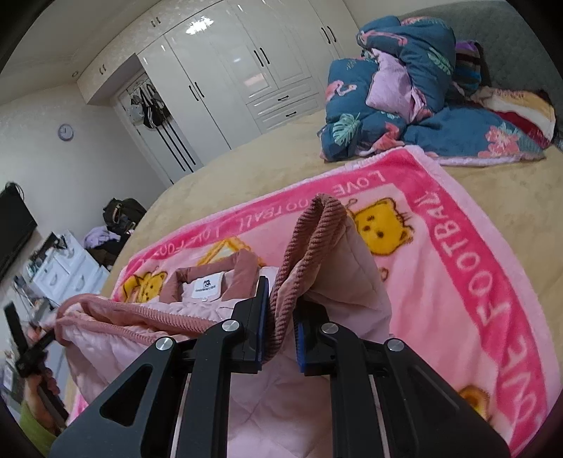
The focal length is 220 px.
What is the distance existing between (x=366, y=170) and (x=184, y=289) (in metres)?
0.516

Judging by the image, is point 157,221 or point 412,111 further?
point 157,221

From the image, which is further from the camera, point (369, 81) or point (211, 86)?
point (211, 86)

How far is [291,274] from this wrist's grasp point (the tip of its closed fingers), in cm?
4.4

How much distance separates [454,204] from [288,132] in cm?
108.7

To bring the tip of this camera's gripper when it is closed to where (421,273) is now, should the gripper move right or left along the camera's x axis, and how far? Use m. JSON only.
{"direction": "right", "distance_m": 0.197}

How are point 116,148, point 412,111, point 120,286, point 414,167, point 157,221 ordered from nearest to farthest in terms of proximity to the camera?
point 414,167 → point 412,111 → point 120,286 → point 157,221 → point 116,148

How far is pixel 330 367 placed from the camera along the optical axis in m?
0.062

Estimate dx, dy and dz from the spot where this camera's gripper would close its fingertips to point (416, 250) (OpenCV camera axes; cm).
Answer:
(20.2, -0.8, 14.7)

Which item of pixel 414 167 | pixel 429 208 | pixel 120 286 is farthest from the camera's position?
pixel 120 286

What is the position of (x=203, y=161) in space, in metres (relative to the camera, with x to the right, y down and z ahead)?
(-0.938, -0.848, 2.446)

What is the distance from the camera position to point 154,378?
4.6cm

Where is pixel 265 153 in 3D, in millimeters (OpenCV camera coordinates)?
(-71, -388, 1040)

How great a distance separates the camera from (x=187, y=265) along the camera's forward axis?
534 millimetres

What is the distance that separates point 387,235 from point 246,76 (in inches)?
92.83

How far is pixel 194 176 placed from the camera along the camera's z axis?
1.392 m

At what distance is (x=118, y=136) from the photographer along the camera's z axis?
89.83 inches

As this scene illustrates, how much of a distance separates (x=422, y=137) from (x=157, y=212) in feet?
4.378

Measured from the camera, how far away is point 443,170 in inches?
14.24

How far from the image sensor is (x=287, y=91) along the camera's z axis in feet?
6.679

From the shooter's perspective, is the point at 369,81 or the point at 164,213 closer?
the point at 369,81

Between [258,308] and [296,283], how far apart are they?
0.065 feet

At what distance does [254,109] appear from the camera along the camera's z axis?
2143 millimetres

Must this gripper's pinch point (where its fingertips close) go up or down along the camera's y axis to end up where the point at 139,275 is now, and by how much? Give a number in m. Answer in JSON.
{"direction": "down", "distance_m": 0.108}

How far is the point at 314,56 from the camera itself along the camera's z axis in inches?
70.07

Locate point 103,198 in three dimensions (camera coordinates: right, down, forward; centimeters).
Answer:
(-205.4, -37.4, 187.5)

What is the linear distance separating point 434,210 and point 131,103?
12.106 feet
